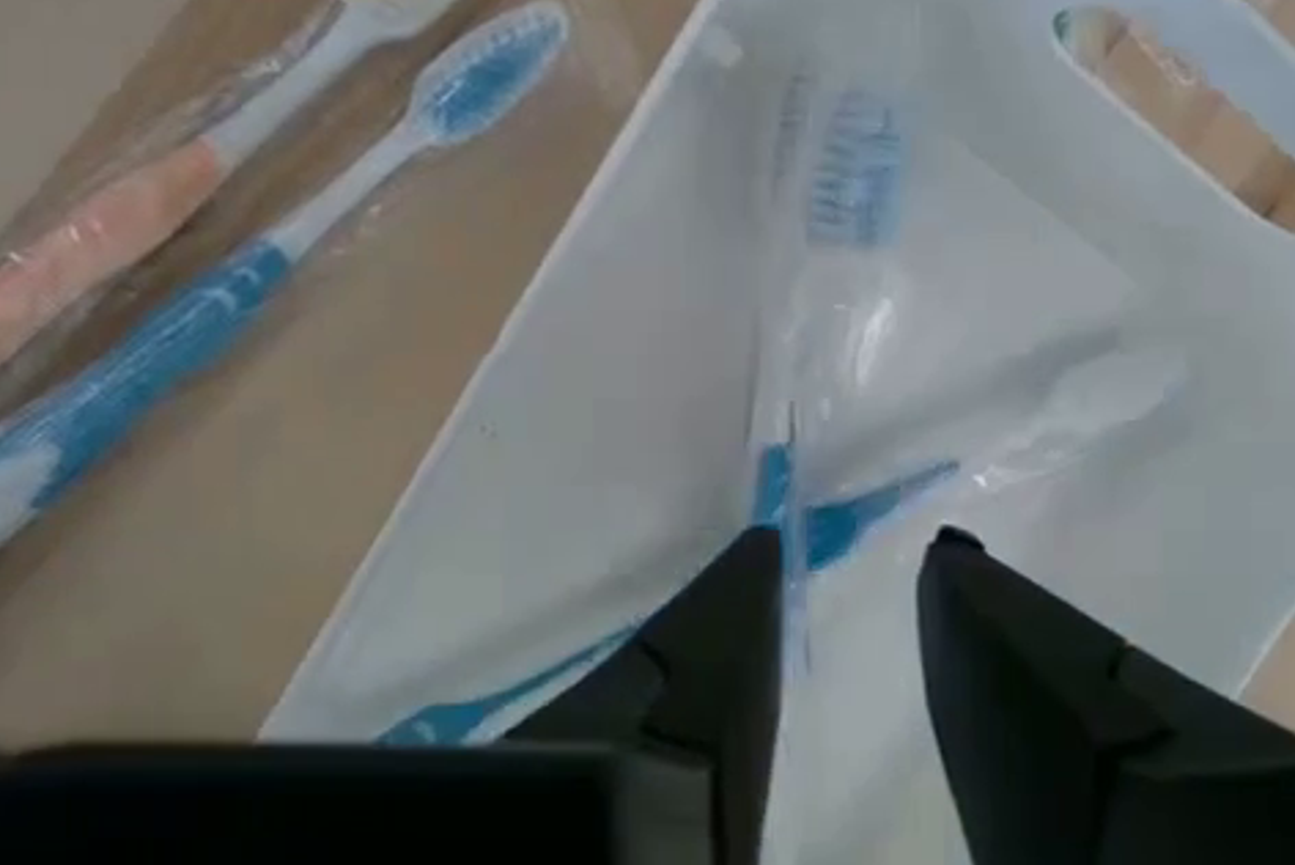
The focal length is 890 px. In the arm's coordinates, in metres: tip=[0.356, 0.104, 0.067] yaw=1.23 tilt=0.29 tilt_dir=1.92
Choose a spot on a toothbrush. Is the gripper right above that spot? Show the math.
Toothbrush: at (15, 473)
Where the gripper would land: (741, 446)
Error right in the image ≈ -0.128 m
Error up in the image ≈ -0.001 m
Image right, in the arm's axes = (cos(yaw), sin(yaw)) = (cos(1.23), sin(1.23)) = (0.334, 0.942)
Image up, in the arm's axes = (-sin(yaw), cos(yaw)) = (-0.942, 0.334)
Move = error right × image right + error up × image up = -0.128 × (0.334, 0.942) + (-0.001) × (-0.942, 0.334) = (-0.042, -0.121) m
Goal = tip + move = (0.356, 0.104) + (-0.042, -0.121) = (0.314, -0.017) m
Length of the move = √((-0.042)² + (-0.121)²) = 0.128 m
Lined up (within 0.02 m)? 0.128 ≥ 0.02, so no
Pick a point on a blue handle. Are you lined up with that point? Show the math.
Blue handle: at (83, 418)
Where the gripper would land: (741, 446)
Error right in the image ≈ -0.117 m
Error up in the image ≈ 0.009 m
Image right, in the arm's axes = (cos(yaw), sin(yaw)) = (cos(1.23), sin(1.23)) = (0.334, 0.942)
Image up, in the arm's axes = (-sin(yaw), cos(yaw)) = (-0.942, 0.334)
Move = error right × image right + error up × image up = -0.117 × (0.334, 0.942) + 0.009 × (-0.942, 0.334) = (-0.048, -0.107) m
Goal = tip + move = (0.356, 0.104) + (-0.048, -0.107) = (0.308, -0.003) m
Length of the move = √((-0.048)² + (-0.107)²) = 0.117 m
Lined up (within 0.02 m)? 0.117 ≥ 0.02, so no
